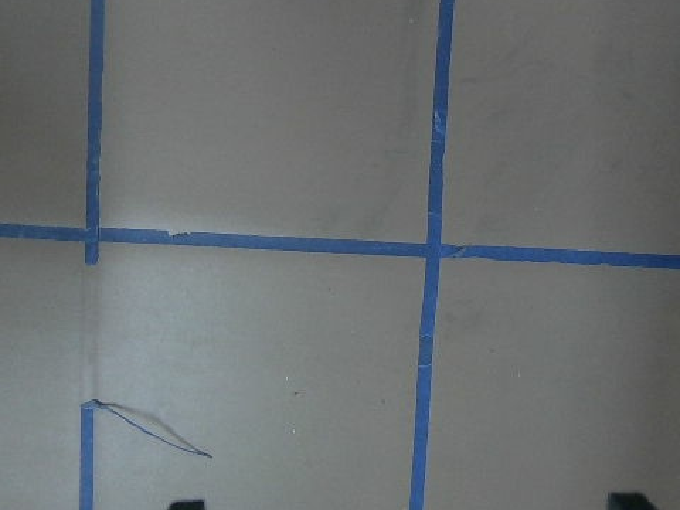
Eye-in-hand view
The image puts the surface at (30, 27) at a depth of 473 mm.
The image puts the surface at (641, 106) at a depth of 462 mm.
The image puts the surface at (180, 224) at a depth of 479 mm.
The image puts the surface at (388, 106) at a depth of 468 mm.
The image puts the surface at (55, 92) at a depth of 475 mm.
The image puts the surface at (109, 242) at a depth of 482 mm.
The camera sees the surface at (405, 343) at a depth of 479 mm.
